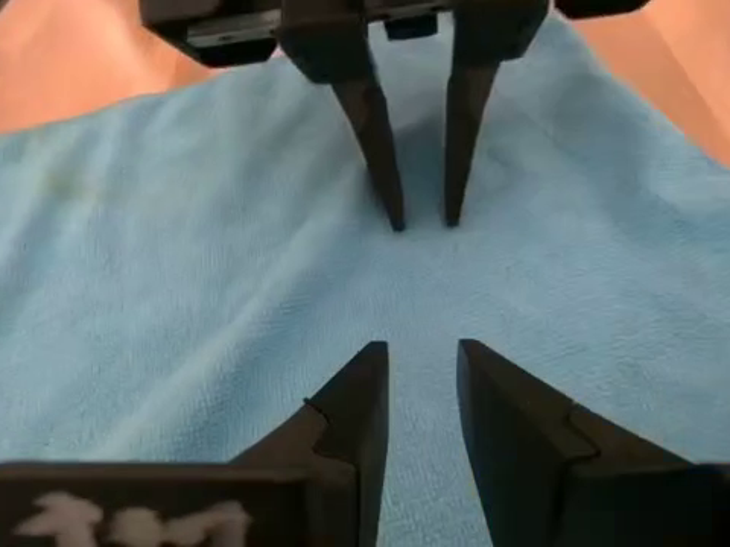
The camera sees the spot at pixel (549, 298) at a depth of 6.6 inches.
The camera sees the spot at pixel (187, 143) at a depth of 9.6 inches.
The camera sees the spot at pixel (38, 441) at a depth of 6.4 inches.
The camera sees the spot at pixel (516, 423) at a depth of 2.8 inches.
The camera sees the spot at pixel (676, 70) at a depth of 9.0 inches.
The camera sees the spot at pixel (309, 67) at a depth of 7.0 inches.
